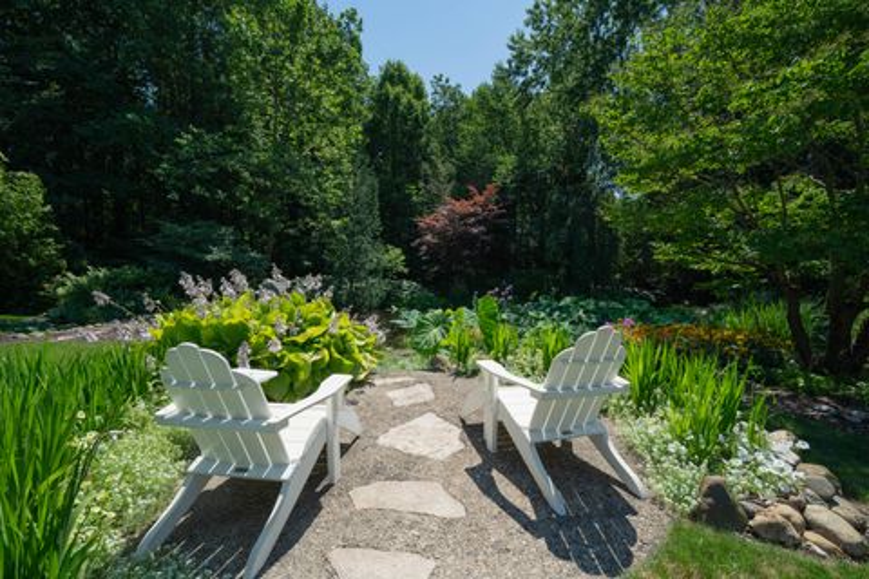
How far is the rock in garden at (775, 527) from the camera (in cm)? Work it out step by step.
Edges: (748, 523), (801, 537)
Real span ≈ 26.8 cm
Span in pixels = √((801 − 748)² + (537 − 523)²) = 55 px
Focal length ≈ 460 px
Distance from the camera = focal length × real span ÷ span in pixels = 460 × 26.8 ÷ 55 = 224.1 cm
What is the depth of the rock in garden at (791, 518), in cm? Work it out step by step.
Edges: (768, 506), (804, 532)
Real span ≈ 22.0 cm
Span in pixels = √((804 − 768)² + (532 − 506)²) = 44 px
Distance from the camera = focal length × real span ÷ span in pixels = 460 × 22.0 ÷ 44 = 230.0 cm
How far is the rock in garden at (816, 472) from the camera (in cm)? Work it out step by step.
Edges: (799, 463), (841, 487)
Real span ≈ 28.4 cm
Span in pixels = √((841 − 799)² + (487 − 463)²) = 48 px
Distance from the camera = focal length × real span ÷ span in pixels = 460 × 28.4 ÷ 48 = 272.2 cm
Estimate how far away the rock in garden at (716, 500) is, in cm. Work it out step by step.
Edges: (719, 476), (719, 529)
Real span ≈ 26.4 cm
Span in pixels = 529 − 476 = 53 px
Distance from the camera = focal length × real span ÷ span in pixels = 460 × 26.4 ÷ 53 = 229.1 cm
